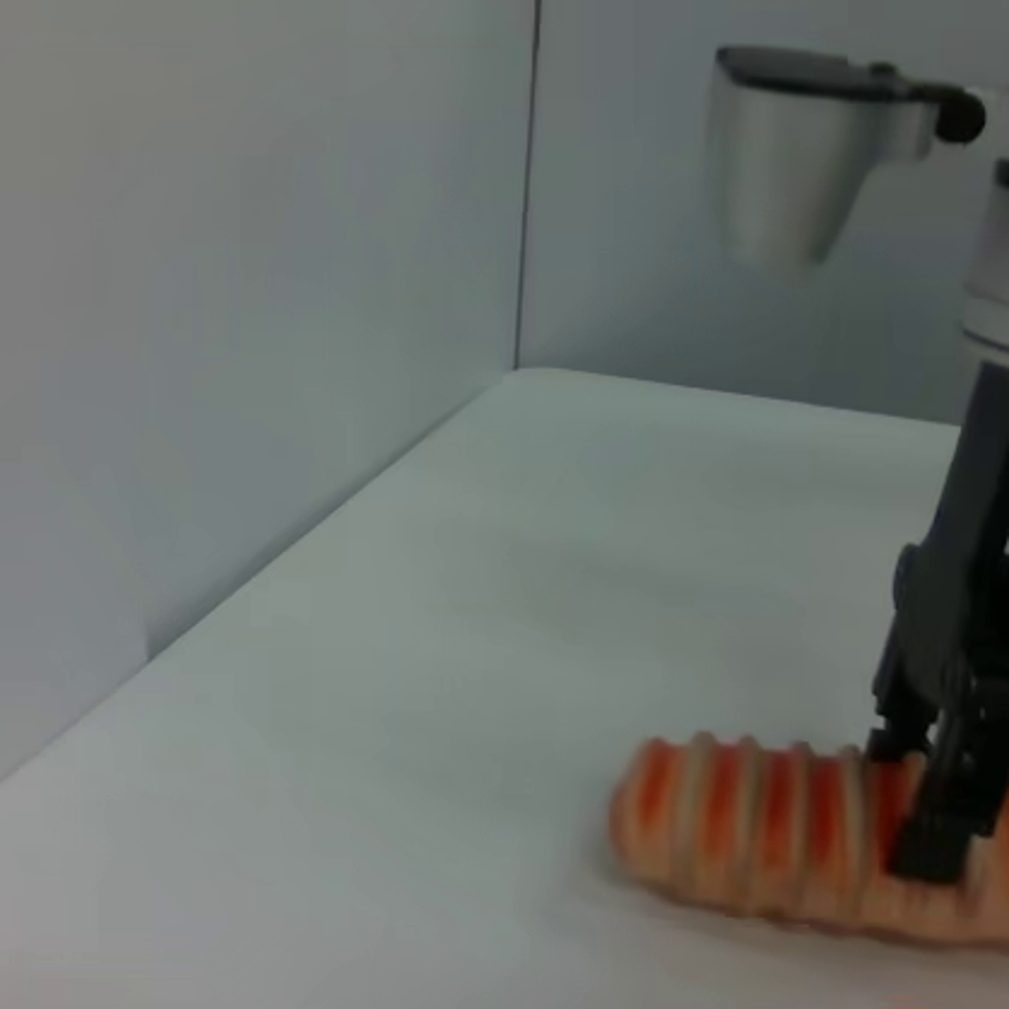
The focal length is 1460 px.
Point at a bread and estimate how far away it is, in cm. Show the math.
Location: (745, 829)
Opposite edges: (855, 930), (872, 764)
Span in the image = √((872 - 855)² + (930 - 764)²) = 167 px
Actual span ≈ 4.8 cm
Depth = focal length × actual span / span in the image = 1460 × 4.8 / 167 = 42.0 cm
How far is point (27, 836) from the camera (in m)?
0.481
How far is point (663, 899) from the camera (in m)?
0.444
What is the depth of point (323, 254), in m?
0.609
